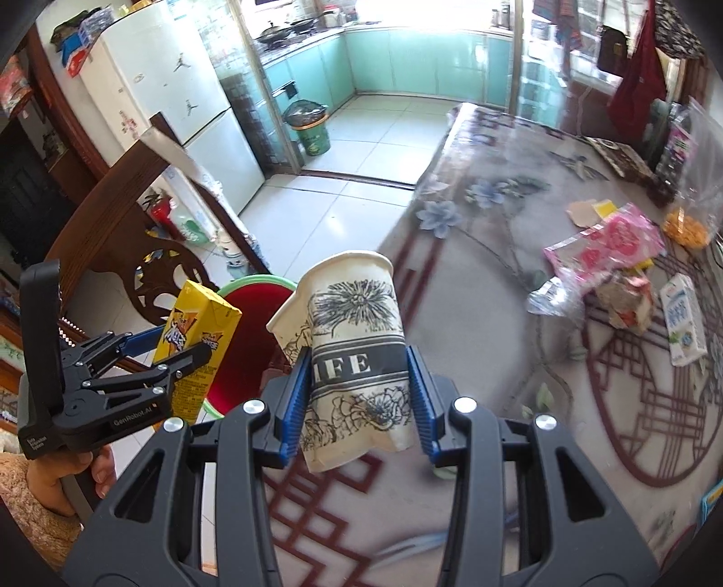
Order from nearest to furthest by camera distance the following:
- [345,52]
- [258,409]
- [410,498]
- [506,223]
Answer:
[258,409], [410,498], [506,223], [345,52]

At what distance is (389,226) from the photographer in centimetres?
133.3

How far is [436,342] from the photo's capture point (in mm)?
261

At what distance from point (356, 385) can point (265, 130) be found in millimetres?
1834

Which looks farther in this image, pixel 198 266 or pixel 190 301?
pixel 198 266

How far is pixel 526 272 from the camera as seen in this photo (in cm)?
28.0

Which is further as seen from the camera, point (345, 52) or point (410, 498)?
point (345, 52)

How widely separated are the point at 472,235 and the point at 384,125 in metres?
1.971

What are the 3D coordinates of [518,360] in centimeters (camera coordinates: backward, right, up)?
(-23.3, 15.5, -7.6)

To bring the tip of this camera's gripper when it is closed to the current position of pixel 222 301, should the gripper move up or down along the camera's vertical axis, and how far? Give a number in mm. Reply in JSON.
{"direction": "up", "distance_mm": 22}

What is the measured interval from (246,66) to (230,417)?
1710 millimetres

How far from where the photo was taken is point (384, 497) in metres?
0.191

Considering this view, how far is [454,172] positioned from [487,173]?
5.4 centimetres

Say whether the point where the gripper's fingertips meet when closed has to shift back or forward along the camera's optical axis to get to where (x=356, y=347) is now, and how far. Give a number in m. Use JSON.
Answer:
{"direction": "back", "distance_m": 0.029}

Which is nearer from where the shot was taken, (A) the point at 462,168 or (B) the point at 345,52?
(A) the point at 462,168

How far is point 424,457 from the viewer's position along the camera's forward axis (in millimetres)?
205

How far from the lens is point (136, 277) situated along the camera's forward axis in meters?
0.388

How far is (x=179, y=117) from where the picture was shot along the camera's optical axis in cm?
97.4

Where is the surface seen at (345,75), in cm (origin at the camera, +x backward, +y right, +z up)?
(-208.1, -13.7, 196.0)

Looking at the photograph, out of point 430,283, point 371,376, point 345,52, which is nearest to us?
point 371,376

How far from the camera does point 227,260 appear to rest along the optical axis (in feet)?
2.081

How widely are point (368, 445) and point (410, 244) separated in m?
0.264

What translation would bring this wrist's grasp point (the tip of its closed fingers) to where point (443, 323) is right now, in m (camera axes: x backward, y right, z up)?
(-0.140, 0.082, -0.004)

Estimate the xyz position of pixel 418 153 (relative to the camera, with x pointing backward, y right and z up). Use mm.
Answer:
(-1627, 377, 837)

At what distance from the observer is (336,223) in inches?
55.52

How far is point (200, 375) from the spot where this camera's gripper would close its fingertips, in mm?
145

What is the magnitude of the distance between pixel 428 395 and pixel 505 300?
227 millimetres
